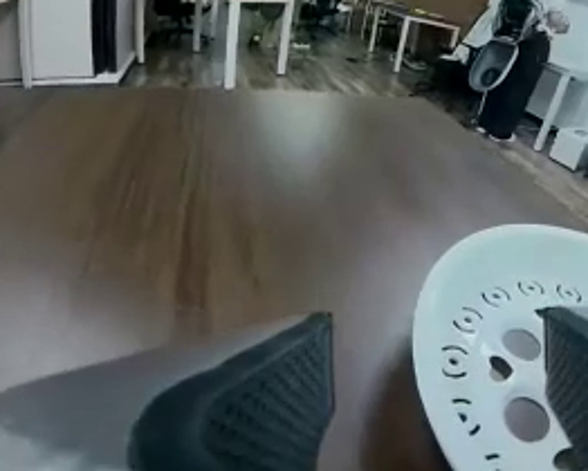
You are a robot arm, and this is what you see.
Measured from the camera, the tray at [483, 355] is 17.5 cm away.
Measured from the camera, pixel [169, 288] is 23.1 cm away.
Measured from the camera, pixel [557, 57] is 201.0 cm away.
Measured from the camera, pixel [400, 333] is 20.4 cm away.
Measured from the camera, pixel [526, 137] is 235.8 cm away.
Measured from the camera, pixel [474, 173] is 35.3 cm away.
